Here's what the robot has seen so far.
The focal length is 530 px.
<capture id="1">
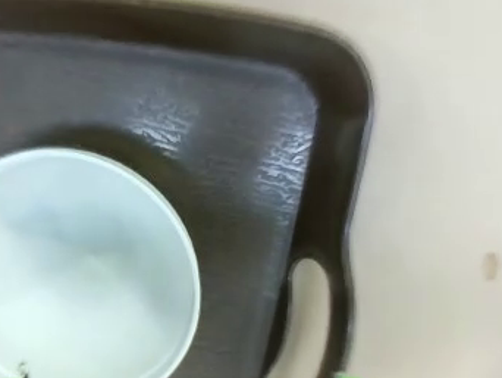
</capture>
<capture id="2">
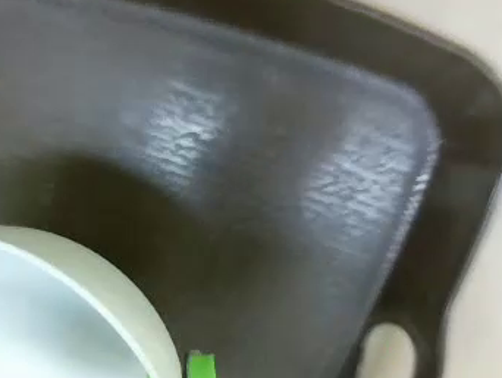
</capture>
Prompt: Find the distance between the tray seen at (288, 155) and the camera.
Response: 191 mm

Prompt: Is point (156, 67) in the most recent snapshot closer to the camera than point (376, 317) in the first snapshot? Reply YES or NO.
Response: YES

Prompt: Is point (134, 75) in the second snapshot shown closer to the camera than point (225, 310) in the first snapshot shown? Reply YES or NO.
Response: YES

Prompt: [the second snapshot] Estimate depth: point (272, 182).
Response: 193 mm

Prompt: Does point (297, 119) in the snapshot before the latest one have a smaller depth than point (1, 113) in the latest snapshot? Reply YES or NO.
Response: NO

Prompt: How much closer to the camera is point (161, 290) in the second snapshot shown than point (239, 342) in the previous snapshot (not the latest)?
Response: 62 mm

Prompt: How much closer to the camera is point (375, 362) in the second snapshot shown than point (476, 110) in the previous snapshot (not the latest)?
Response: 39 mm

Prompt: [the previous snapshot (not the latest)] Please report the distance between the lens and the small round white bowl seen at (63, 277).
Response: 244 mm

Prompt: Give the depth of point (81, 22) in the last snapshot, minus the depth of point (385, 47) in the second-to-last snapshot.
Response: -65 mm

